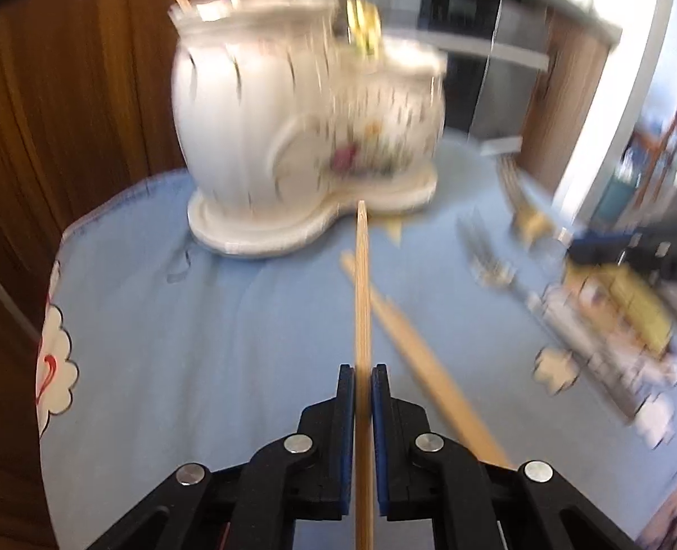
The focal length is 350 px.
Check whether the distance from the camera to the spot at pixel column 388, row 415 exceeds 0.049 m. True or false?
true
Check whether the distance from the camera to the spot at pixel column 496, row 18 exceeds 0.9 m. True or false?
false
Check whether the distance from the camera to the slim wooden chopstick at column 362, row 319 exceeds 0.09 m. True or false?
true
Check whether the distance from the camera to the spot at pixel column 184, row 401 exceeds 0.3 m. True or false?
false
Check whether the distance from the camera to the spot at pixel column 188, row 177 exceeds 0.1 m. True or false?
true
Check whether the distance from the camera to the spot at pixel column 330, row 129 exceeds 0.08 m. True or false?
true
